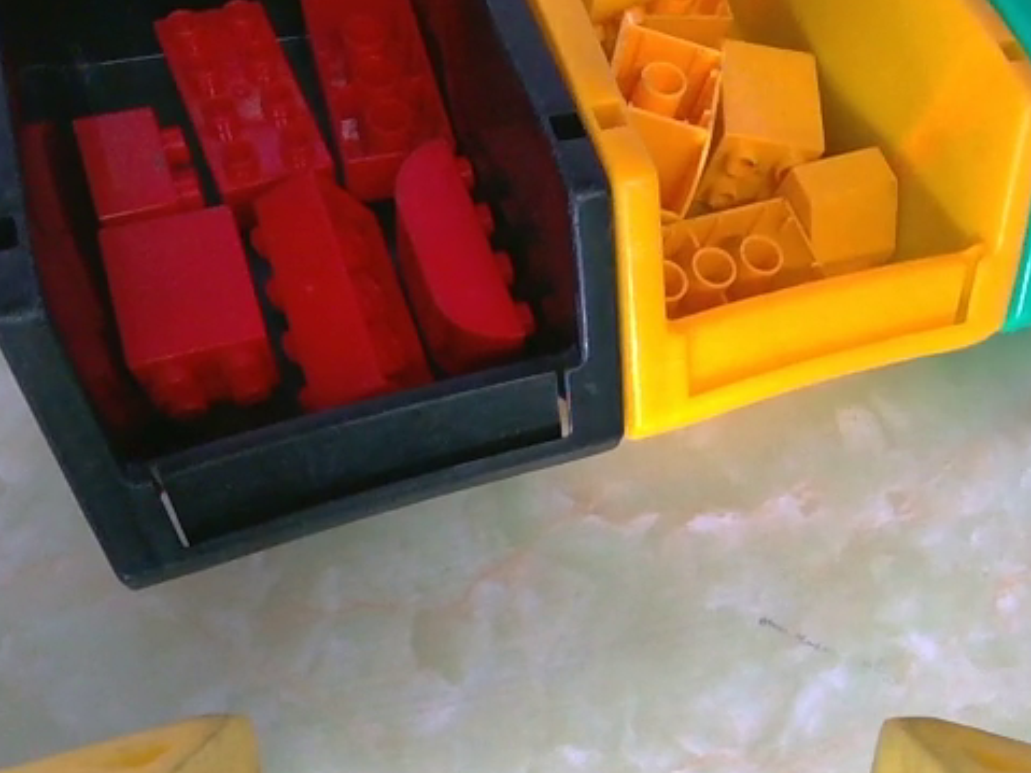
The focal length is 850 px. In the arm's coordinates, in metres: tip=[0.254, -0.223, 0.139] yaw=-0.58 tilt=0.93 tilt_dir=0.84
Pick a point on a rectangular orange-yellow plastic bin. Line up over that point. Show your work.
Rectangular orange-yellow plastic bin: pixel (926, 78)
Spot straight below the gripper: (468, 759)
Error right in the image ≈ 0.114 m
Error up in the image ≈ 0.180 m
Image right, in the arm's axes = (cos(yaw), sin(yaw)) = (cos(-0.58), sin(-0.58)) = (0.836, -0.548)
Image up, in the arm's axes = (-sin(yaw), cos(yaw)) = (0.548, 0.836)
Move = error right × image right + error up × image up = 0.114 × (0.836, -0.548) + 0.180 × (0.548, 0.836) = (0.194, 0.088) m
Target = tip + move = (0.254, -0.223) + (0.194, 0.088) = (0.448, -0.135) m
Length of the move = √(0.194² + 0.088²) = 0.213 m
Lined up already (within 0.02 m)? 0.213 ≥ 0.02, so no
